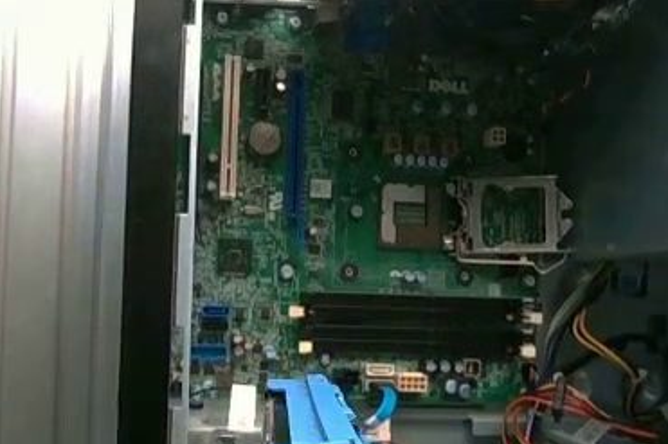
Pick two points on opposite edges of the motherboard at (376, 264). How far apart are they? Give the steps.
Actual span ≈ 21.3 cm
Opposite edges: (370, 392), (387, 51)
Span in the image = √((387 − 370)² + (392 − 51)²) = 341 px
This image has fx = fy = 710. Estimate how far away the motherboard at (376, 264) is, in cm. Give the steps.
Distance from the camera = focal length × actual span ÷ span in the image = 710 × 21.3 ÷ 341 = 44.3 cm
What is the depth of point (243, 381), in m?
0.431
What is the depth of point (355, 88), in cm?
44.4
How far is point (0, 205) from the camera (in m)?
0.435
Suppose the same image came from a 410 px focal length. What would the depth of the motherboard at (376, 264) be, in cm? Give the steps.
Distance from the camera = focal length × actual span ÷ span in the image = 410 × 21.3 ÷ 341 = 25.6 cm
